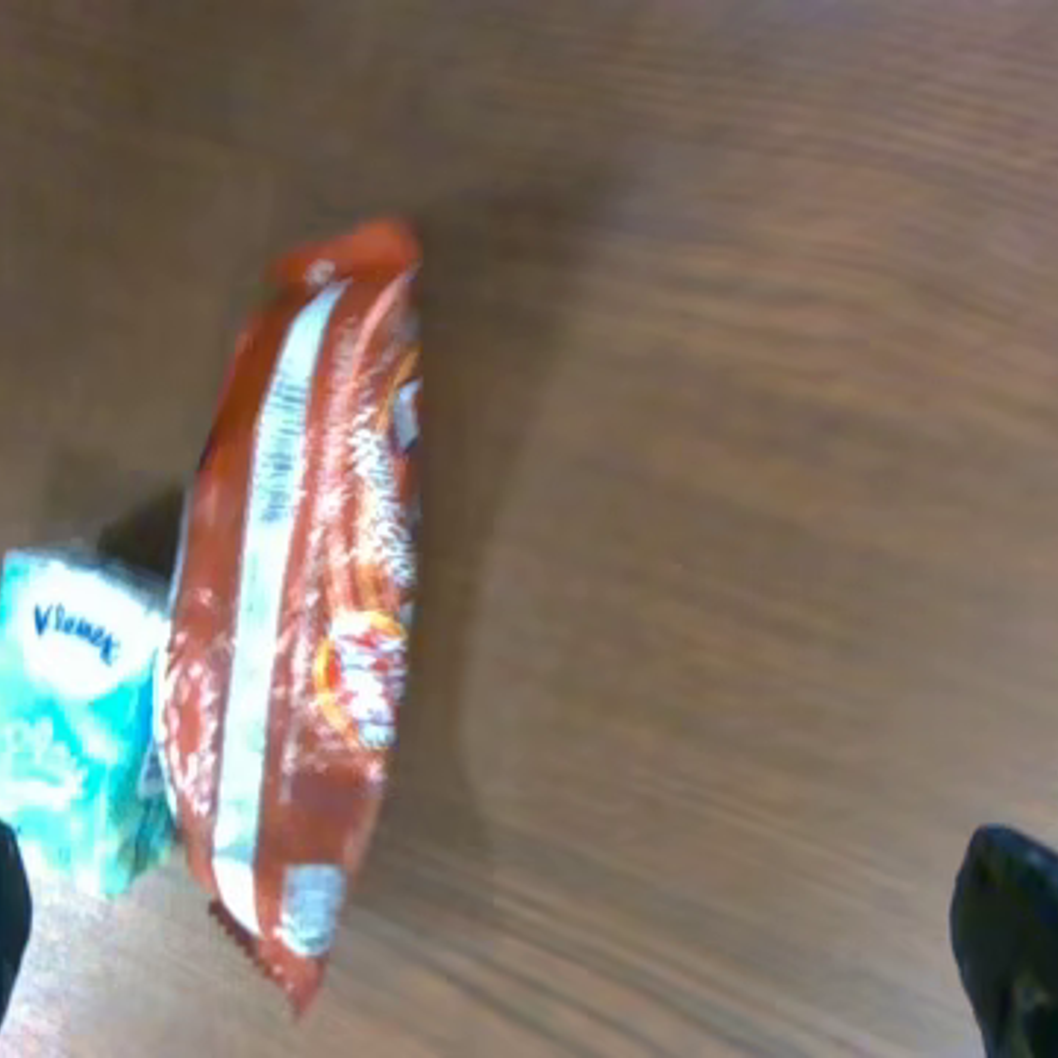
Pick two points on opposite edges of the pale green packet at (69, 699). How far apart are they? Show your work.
True size ≈ 7.9 cm
Edges: (69, 551), (69, 874)
Size in pixels = 874 − 551 = 323 px
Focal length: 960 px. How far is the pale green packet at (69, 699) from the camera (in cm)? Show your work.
Depth = focal length × true size / size in pixels = 960 × 7.9 / 323 = 23.5 cm
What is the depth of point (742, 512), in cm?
20.9
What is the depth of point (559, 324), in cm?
22.0
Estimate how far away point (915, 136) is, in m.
0.20
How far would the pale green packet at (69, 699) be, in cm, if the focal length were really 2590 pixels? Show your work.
Depth = focal length × true size / size in pixels = 2590 × 7.9 / 323 = 63.3 cm
